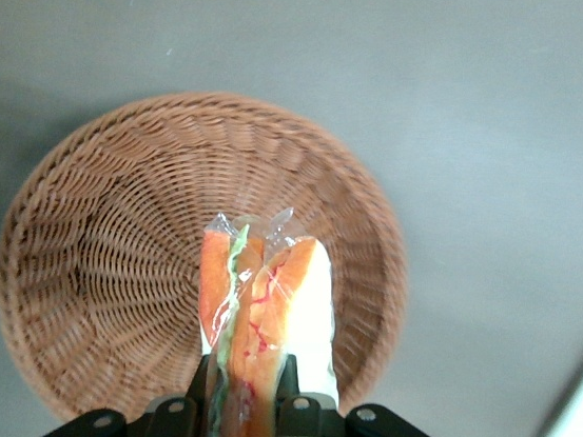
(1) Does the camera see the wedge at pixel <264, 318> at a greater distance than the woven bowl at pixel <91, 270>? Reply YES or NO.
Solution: NO
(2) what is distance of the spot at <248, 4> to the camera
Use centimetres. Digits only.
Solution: 30.5
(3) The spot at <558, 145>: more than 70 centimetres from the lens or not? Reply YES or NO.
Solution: NO
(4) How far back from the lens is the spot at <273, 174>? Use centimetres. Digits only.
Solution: 32.0
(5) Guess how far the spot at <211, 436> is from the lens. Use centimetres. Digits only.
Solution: 12.3
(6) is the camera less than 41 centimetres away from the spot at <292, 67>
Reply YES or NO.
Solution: YES
